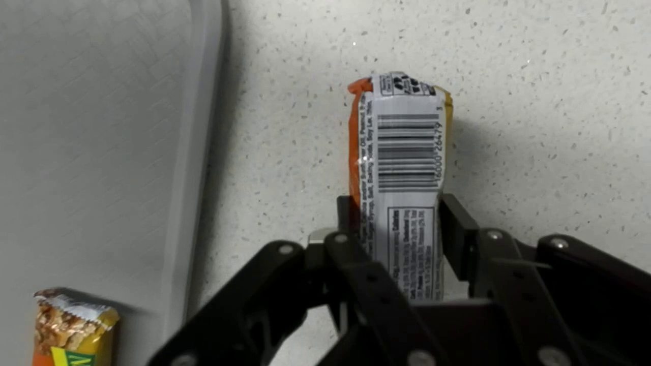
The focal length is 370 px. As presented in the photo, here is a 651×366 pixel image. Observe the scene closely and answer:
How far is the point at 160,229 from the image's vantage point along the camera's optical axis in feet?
0.737

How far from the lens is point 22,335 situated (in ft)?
0.779

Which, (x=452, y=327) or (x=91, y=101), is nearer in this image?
(x=452, y=327)

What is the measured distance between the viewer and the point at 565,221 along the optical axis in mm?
233

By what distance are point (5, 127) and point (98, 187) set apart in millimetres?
58

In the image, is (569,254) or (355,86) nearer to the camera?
(569,254)

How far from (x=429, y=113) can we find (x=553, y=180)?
126 millimetres

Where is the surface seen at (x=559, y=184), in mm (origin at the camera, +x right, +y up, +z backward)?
(141, -4, -228)

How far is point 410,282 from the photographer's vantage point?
0.526ft

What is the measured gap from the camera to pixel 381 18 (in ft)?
0.666

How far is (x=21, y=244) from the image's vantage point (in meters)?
0.224

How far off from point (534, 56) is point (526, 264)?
156mm

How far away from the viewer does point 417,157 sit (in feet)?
0.502

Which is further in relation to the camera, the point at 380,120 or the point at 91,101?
the point at 91,101

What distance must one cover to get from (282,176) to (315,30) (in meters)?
0.085

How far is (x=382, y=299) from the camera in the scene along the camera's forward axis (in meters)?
0.088

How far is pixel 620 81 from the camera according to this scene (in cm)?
21.4

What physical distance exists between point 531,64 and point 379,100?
0.382 feet

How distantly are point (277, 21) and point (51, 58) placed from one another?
12.4 cm

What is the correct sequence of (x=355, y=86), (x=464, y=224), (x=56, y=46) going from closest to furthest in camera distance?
(x=464, y=224) → (x=355, y=86) → (x=56, y=46)

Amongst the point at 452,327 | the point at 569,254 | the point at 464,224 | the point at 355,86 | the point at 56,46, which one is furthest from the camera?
the point at 56,46

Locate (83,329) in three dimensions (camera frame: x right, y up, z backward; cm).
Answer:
(-14.1, -8.6, -21.3)

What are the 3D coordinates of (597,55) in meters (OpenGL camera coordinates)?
(0.152, 0.070, -0.210)
